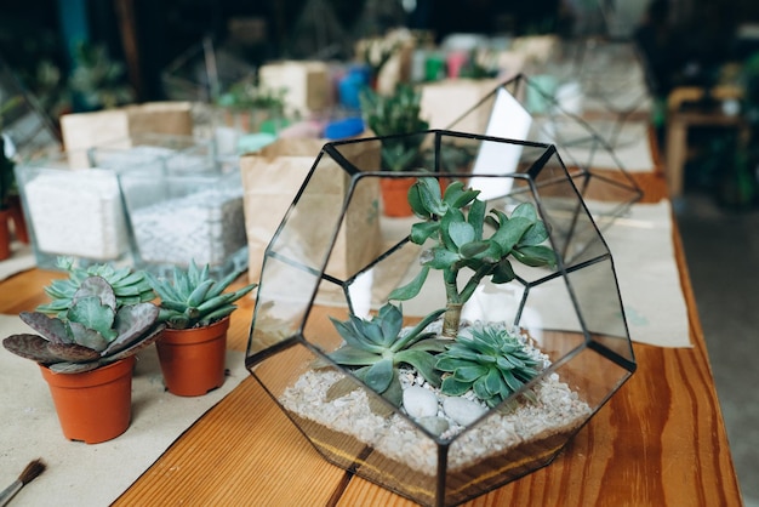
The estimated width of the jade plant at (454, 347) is 3.6 in.
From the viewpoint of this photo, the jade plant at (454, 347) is 24.6 in away.
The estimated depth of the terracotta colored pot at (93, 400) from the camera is 24.7 in.
